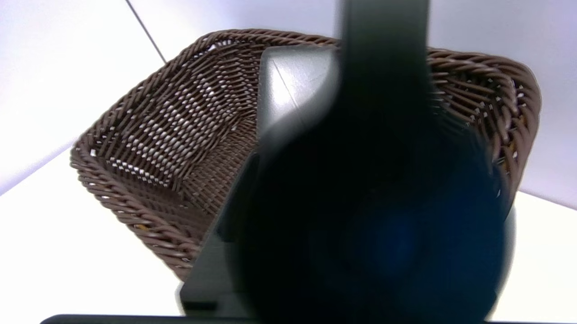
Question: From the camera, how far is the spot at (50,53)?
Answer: Around 38.8 centimetres.

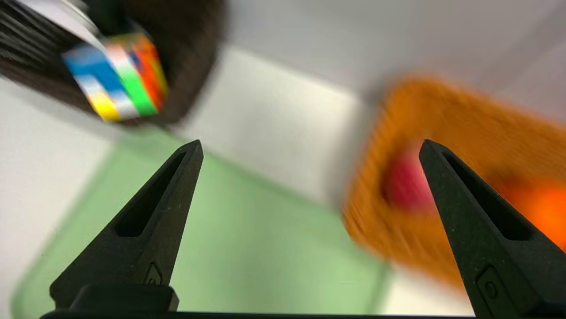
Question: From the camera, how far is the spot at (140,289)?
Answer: Around 6.1 centimetres.

